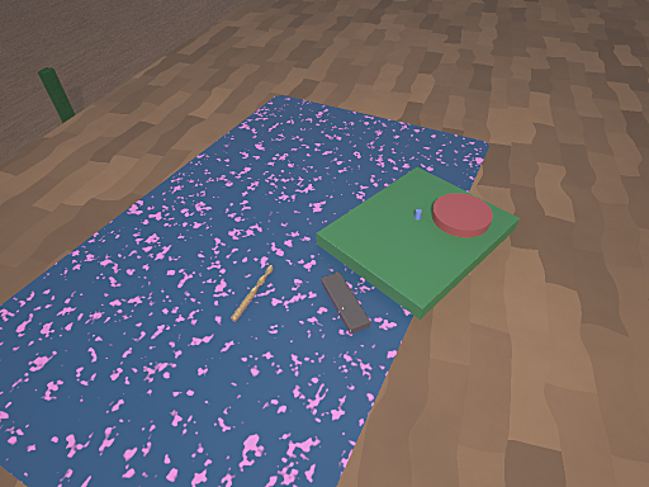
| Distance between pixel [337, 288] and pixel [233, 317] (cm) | 8.3 |
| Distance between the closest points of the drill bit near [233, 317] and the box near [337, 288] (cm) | 4.3 |
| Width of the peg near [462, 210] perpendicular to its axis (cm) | 5.2 |
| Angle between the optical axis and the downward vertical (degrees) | 45 |
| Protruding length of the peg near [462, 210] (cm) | 0.8 |
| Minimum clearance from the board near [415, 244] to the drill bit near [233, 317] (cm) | 4.8 |
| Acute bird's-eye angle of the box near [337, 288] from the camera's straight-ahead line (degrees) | 22 |
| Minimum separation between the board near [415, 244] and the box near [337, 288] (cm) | 1.3 |
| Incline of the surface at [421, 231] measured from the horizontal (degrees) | 0 |
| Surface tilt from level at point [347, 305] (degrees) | 0 |
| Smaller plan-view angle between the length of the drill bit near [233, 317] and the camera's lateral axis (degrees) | 65 |
